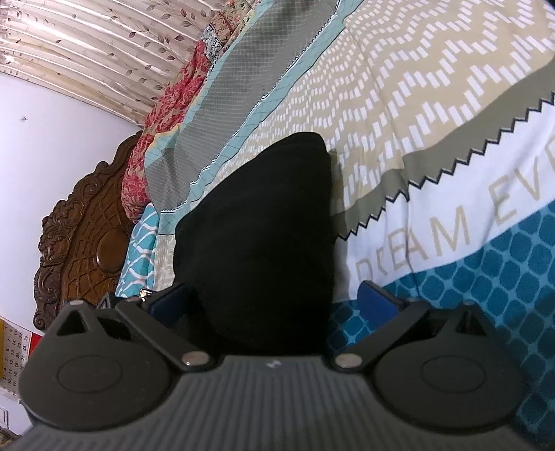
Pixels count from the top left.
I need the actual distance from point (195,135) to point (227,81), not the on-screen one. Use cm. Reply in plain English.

That's roughly 20.9 centimeters.

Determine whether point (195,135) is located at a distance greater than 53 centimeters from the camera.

Yes

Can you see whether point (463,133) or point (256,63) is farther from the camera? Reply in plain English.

My answer is point (256,63).

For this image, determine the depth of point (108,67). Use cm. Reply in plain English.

109.9 centimeters, roughly.

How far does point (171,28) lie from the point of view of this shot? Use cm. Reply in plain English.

The camera is 96.1 centimeters from point (171,28).

